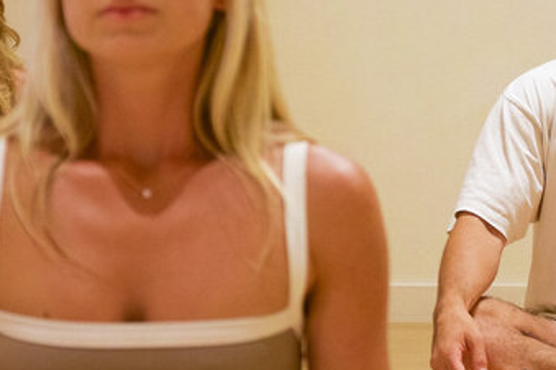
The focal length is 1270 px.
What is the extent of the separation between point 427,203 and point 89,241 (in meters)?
3.15

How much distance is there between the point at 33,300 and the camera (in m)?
1.03

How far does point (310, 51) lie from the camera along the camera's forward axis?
4115 millimetres

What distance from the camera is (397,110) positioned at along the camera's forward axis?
4.10m

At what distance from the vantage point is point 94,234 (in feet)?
3.39

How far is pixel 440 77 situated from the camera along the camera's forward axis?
408cm

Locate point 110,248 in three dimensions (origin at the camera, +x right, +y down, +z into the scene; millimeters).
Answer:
(-135, 51, 1032)

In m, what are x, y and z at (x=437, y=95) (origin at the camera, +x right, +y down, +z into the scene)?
(0.51, -0.29, 4.08)

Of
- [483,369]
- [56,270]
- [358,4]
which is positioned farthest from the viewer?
[358,4]

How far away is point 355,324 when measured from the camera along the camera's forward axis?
1.05m

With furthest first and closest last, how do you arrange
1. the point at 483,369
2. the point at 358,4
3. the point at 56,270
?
the point at 358,4 > the point at 483,369 > the point at 56,270

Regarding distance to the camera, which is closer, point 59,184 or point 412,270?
point 59,184

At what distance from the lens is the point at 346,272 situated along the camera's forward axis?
1044 millimetres

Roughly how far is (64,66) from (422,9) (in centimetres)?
309

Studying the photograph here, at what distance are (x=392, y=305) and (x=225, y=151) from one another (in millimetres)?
3087

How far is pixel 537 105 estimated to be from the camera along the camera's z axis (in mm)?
2624

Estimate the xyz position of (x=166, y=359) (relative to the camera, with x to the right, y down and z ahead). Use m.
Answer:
(-0.09, 0.14, 1.01)

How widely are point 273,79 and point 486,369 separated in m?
1.15

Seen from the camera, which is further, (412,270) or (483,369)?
(412,270)

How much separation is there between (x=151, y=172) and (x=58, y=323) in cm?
15

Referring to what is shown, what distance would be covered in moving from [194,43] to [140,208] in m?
0.15

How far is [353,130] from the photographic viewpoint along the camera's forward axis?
13.6ft

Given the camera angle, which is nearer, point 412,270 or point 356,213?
point 356,213
